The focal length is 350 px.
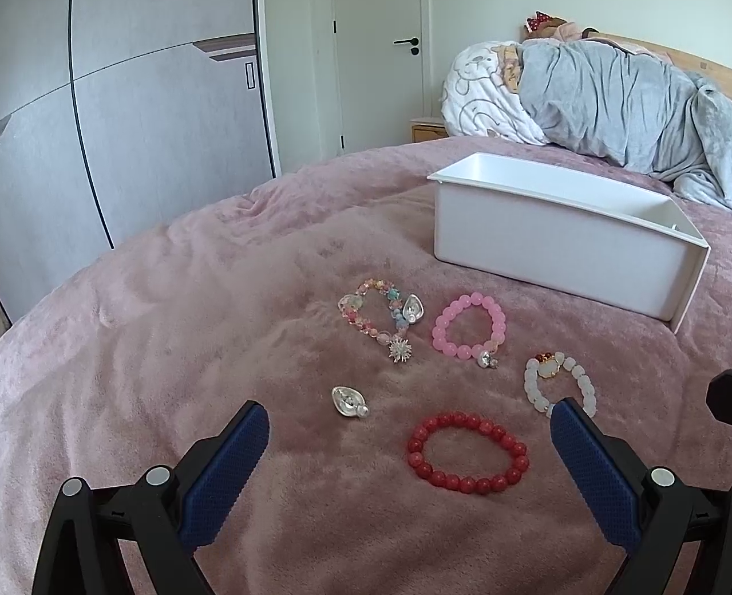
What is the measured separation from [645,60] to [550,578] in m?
1.297

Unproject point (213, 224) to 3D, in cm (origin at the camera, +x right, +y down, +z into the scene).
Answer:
(-22.7, -10.6, 47.8)

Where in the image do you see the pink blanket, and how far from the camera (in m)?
(174, 311), 0.327 m

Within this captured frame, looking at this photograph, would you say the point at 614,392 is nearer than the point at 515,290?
Yes

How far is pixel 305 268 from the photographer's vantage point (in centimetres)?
38.2

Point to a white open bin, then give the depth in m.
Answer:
(566, 238), 0.293 m

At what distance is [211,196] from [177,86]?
1.897 ft

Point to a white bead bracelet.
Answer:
(561, 383)

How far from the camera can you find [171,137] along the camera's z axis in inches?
50.58

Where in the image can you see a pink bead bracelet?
[469, 325]

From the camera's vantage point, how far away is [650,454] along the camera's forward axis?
0.165m

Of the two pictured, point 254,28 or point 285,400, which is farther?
point 254,28

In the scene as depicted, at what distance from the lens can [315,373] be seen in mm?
262

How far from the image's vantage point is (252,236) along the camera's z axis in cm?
45.7

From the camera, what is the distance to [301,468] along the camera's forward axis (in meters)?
0.196

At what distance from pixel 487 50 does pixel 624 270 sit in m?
1.070

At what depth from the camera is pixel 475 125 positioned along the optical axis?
3.246 feet

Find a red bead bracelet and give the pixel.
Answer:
(469,452)

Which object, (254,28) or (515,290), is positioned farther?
(254,28)

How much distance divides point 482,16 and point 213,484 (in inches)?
82.19

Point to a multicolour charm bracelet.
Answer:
(382, 312)

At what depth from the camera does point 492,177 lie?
0.454 m

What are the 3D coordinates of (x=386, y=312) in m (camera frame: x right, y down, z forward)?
(0.018, 0.014, 0.323)
